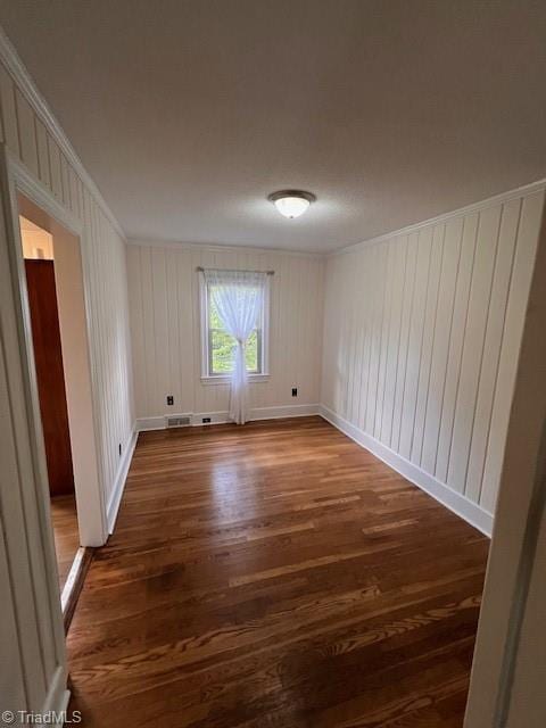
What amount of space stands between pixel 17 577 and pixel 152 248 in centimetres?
355

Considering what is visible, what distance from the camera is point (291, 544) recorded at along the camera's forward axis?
2.22 meters

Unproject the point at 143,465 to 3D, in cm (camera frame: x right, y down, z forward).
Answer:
(-129, 102, 323)

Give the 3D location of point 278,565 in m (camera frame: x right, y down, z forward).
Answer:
(0.03, 1.27, 2.03)

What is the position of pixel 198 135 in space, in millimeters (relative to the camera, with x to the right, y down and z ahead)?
(-352, -1077, 1523)

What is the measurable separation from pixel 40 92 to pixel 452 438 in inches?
126

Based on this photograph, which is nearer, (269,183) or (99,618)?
(99,618)

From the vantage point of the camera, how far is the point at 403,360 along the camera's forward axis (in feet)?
10.3

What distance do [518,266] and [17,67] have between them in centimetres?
270

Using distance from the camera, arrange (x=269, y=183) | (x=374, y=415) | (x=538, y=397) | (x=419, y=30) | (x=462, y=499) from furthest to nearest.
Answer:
(x=374, y=415), (x=462, y=499), (x=269, y=183), (x=419, y=30), (x=538, y=397)

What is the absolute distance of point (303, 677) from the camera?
55.8 inches

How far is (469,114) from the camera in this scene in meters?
1.31

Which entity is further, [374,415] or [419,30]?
[374,415]

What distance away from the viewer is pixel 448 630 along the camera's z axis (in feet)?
5.39

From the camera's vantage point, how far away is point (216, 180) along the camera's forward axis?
6.64ft

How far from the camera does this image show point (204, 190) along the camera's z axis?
2.21 m

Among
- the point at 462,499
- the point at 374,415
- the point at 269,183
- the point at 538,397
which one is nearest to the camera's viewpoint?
the point at 538,397

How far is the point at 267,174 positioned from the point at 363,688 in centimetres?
262

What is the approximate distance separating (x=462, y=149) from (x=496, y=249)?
37.4 inches

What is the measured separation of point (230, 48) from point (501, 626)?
5.33ft

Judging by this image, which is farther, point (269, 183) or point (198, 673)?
point (269, 183)

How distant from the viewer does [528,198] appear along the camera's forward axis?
204cm

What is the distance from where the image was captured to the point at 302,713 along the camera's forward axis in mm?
1291
